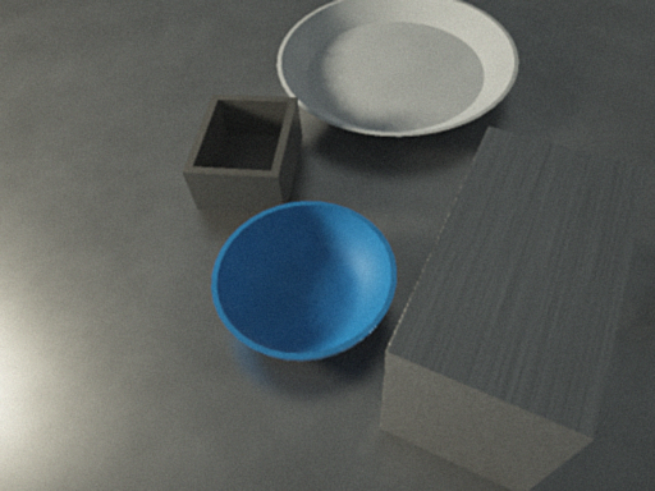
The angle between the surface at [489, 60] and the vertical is 52 degrees.
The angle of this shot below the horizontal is 54 degrees.
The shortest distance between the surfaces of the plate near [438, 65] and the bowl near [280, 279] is 7.2 cm.
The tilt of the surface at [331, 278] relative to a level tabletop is 0 degrees.
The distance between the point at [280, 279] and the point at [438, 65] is 22.8 cm.
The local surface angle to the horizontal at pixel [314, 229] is 52 degrees.
